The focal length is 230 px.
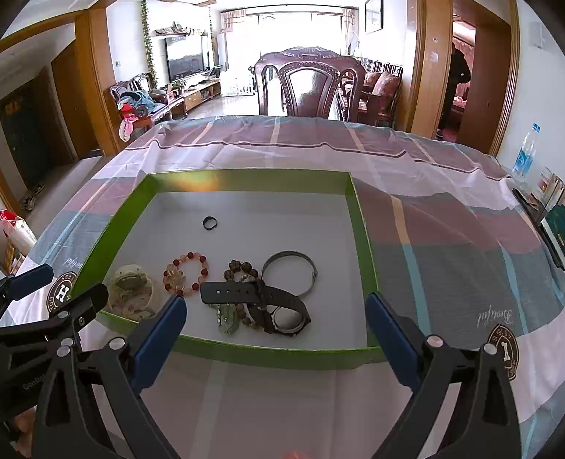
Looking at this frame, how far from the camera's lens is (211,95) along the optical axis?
3867 mm

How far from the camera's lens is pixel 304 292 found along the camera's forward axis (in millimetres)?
226

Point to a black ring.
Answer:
(209, 222)

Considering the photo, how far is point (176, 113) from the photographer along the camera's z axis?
3.045 m

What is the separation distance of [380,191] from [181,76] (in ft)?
15.188

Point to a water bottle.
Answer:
(526,154)

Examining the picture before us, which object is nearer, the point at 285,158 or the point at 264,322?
the point at 264,322

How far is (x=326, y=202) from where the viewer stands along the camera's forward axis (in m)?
0.291

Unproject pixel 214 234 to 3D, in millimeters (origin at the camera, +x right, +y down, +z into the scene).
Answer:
(-89, 7, 289)

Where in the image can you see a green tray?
(361, 228)

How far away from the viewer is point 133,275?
20.2cm

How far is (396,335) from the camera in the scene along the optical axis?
74 millimetres

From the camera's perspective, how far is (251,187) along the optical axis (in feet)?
0.932

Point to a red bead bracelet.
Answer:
(187,271)

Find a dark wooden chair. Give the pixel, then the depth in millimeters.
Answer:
[310, 88], 792 millimeters

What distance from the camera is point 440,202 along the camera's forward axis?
1.052 ft

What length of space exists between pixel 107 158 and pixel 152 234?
3286 millimetres

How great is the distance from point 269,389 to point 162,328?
0.442 ft

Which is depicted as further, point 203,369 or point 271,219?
point 271,219

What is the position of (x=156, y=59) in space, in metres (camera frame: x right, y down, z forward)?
(-2.073, -2.848, 2.538)

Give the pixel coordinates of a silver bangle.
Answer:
[290, 272]

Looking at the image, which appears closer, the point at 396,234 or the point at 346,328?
the point at 346,328
